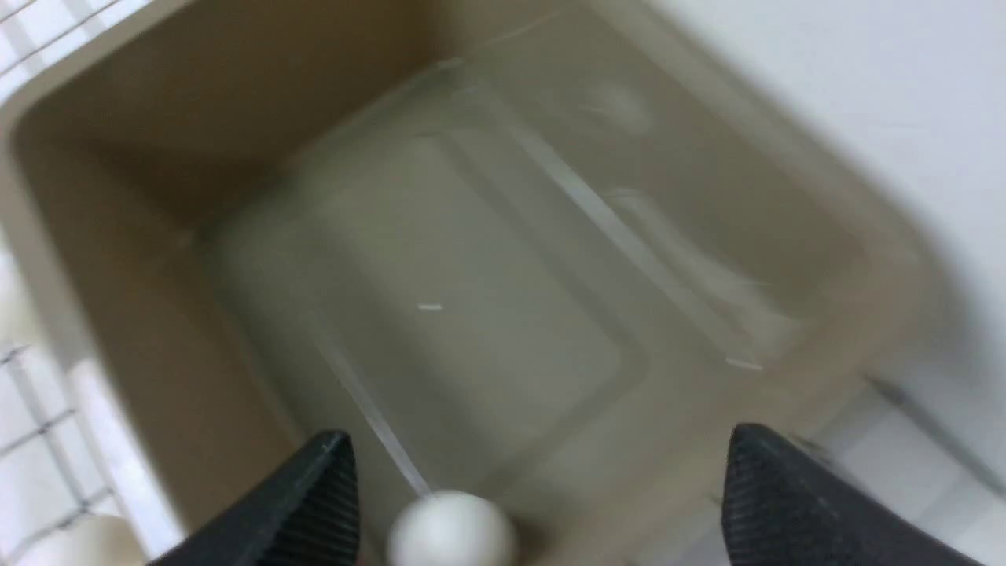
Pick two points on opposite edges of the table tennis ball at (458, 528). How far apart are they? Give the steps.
Physical size ~ 4.7 cm
Edge pixels: (392, 528), (512, 528)
Size in pixels = 512 - 392 = 120 px
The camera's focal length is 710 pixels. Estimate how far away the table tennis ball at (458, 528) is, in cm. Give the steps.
Depth = focal length * physical size / size in pixels = 710 * 4.7 / 120 = 27.8 cm
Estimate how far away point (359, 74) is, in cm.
35.9
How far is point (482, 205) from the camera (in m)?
0.34
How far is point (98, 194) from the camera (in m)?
0.31
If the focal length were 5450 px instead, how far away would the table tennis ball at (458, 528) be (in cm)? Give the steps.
Depth = focal length * physical size / size in pixels = 5450 * 4.7 / 120 = 213.5 cm
